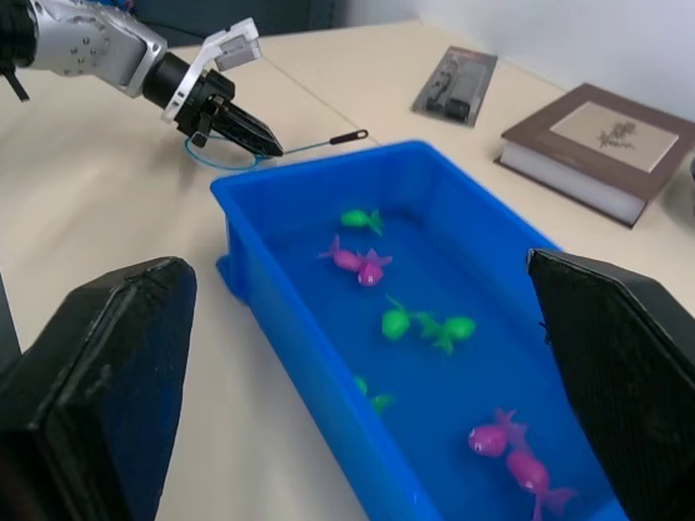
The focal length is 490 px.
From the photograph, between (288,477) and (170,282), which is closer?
(170,282)

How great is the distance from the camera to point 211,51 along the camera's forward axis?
0.412 metres

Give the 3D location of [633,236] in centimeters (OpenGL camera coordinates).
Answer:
(28.5, 2.4, -49.1)

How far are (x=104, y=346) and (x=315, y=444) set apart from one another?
24.4cm

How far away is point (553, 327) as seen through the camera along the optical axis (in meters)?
0.090

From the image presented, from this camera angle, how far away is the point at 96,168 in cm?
46.6

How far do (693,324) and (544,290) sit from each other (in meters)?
0.030

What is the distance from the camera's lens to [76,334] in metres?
0.062

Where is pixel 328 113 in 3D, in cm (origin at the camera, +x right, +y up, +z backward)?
(-2.5, 18.7, -61.6)

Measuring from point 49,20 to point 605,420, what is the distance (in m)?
0.421

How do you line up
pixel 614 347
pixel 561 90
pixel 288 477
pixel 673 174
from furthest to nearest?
pixel 561 90
pixel 673 174
pixel 288 477
pixel 614 347

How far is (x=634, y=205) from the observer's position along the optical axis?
0.503 meters

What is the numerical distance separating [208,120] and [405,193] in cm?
18.6

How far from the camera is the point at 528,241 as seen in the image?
343mm

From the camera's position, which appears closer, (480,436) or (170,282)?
(170,282)

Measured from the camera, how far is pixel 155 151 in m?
0.495

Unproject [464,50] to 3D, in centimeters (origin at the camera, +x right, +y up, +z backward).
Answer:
(19.6, 35.4, -81.3)

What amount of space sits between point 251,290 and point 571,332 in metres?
0.262

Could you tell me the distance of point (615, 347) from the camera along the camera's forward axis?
71 mm

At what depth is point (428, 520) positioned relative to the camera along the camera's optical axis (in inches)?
7.39

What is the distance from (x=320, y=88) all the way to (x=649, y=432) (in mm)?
663

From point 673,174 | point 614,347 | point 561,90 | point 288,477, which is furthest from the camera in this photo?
point 561,90

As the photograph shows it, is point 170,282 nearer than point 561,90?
Yes
